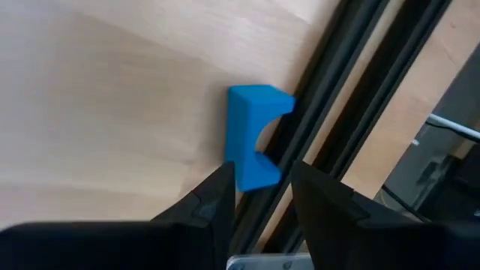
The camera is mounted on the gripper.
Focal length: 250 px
how far till the fingertips are even with the black rail @ x=316, y=103
[cm]
8

depth from camera for the small blue arch block @ x=254, y=135
[cm]
15

How far must the arm move sideways so the gripper is aligned with the black rail @ x=316, y=103 in cm? Positive means left.
-4

